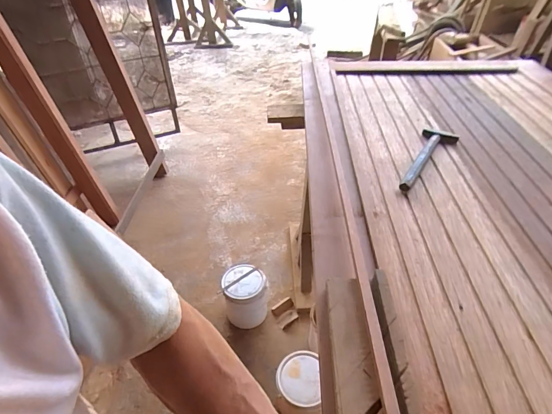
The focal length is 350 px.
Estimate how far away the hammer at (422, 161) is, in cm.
84.2
